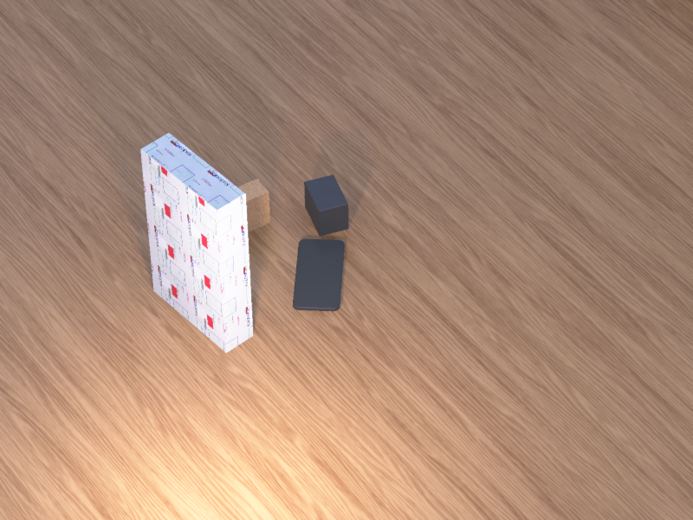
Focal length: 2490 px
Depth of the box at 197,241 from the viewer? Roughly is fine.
Looks like 3.9 m.
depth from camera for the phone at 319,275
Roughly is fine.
Estimated at 4.1 m.
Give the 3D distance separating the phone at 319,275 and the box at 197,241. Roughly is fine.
0.3 m or so.
